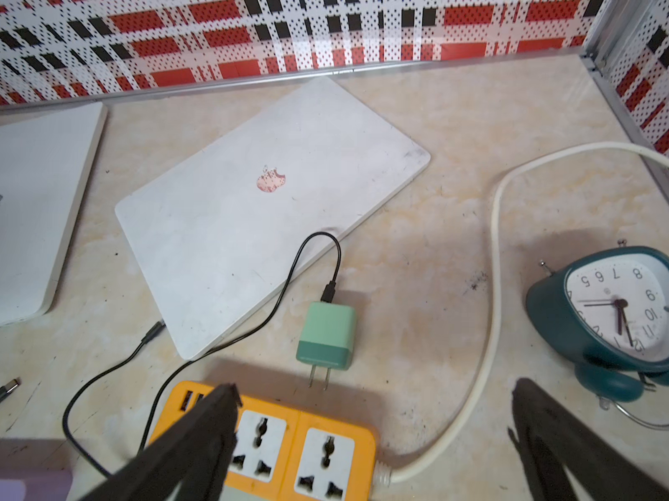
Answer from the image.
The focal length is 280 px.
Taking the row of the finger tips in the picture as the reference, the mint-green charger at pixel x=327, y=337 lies above it.
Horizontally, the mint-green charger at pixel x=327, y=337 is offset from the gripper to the left.
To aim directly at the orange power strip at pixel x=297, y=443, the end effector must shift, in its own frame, down.
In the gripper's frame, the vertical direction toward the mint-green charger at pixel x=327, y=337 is down.
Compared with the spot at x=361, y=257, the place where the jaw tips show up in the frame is lower.
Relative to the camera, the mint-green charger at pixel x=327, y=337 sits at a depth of 8.9 inches.
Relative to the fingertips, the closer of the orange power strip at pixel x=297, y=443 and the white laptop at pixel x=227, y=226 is the orange power strip.
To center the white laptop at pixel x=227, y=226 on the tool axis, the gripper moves 6.0 inches left and 1.0 inches down.
